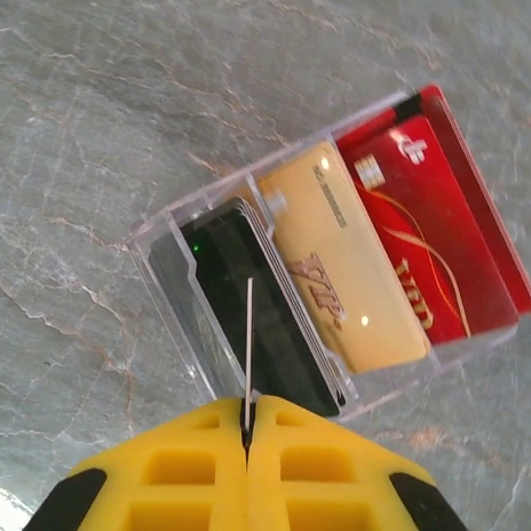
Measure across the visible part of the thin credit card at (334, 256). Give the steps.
Real span ≈ 8.8 cm
Edges: (289, 161), (386, 366)
Span in pixels = √((386 − 289)² + (366 − 161)²) = 227 px
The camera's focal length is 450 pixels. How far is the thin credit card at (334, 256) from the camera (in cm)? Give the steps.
Distance = focal length × real span ÷ span in pixels = 450 × 8.8 ÷ 227 = 17.4 cm
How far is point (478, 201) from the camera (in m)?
0.161
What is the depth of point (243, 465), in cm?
6.5
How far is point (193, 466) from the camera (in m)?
0.071
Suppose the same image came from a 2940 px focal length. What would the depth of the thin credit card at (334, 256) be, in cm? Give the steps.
Distance = focal length × real span ÷ span in pixels = 2940 × 8.8 ÷ 227 = 114.0 cm
